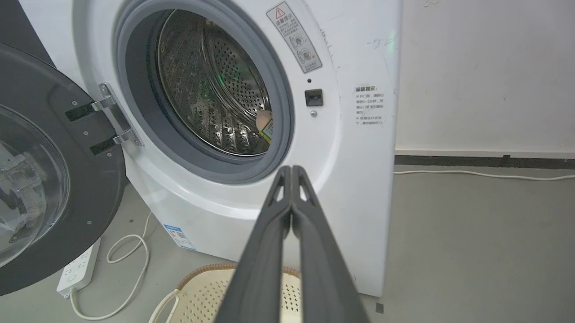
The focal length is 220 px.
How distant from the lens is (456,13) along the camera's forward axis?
57.3 centimetres

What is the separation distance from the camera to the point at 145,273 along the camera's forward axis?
68.6 centimetres

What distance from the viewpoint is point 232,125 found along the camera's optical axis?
2.183ft

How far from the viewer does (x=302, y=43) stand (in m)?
0.255

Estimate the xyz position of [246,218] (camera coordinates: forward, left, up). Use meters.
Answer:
(0.470, 0.085, -0.129)

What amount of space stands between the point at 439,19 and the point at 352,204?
61.7cm

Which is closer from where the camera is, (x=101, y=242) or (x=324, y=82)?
(x=324, y=82)

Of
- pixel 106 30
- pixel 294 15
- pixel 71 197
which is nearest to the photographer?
pixel 294 15

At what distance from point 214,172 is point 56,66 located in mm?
379

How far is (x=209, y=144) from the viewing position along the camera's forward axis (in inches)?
21.39

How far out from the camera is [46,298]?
68.4cm

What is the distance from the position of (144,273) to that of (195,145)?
49.4cm

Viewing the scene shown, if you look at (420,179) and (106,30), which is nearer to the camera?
(106,30)

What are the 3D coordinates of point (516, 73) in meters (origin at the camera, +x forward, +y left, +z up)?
(0.590, -0.657, 0.240)

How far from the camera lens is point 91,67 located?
0.401 m

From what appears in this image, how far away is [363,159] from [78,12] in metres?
0.493

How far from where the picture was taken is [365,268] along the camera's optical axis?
427mm

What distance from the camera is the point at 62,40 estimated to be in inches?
14.48

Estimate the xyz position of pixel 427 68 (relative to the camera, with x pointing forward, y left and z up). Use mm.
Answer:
(666, -438, 276)

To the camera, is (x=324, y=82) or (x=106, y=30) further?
(x=106, y=30)

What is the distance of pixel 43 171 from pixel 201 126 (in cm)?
31.0

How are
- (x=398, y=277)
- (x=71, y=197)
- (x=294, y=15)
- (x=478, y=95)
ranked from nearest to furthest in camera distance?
(x=294, y=15) → (x=71, y=197) → (x=398, y=277) → (x=478, y=95)

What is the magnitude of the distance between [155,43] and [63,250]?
46.1 centimetres
